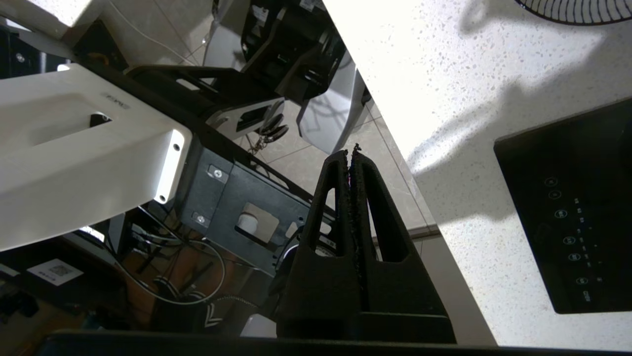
So is point (475, 115) further from the camera than 8 inches, would you say? -> Yep
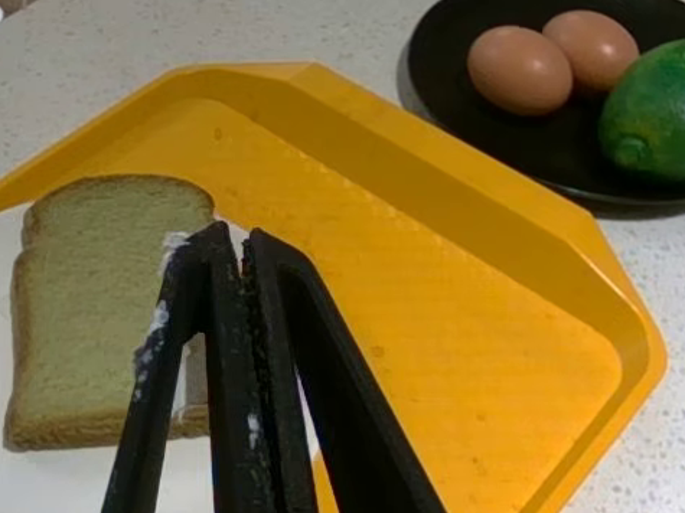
So is the lime at pixel (674, 108) further from the camera than 50 inches, would you say? -> Nope
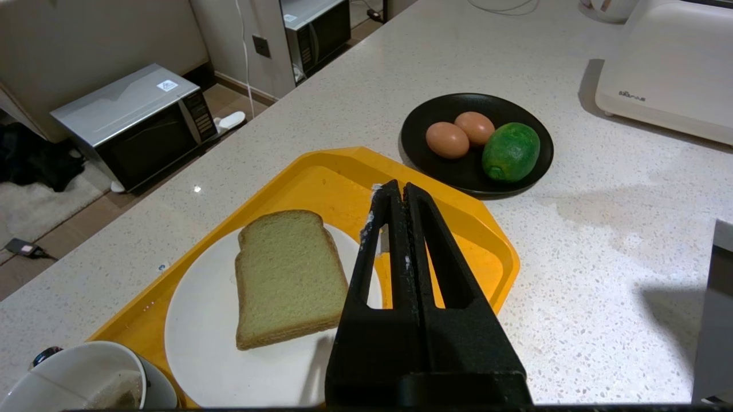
So is the yellow tray at pixel (321, 177) further from the camera than 8.7 inches, would you say? -> Yep
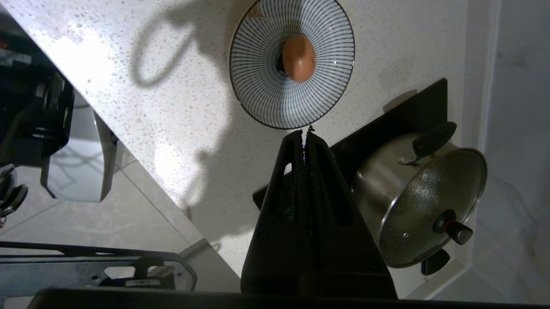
So is the striped plate at pixel (266, 98) further from the camera than 20 inches, would you say? -> Nope
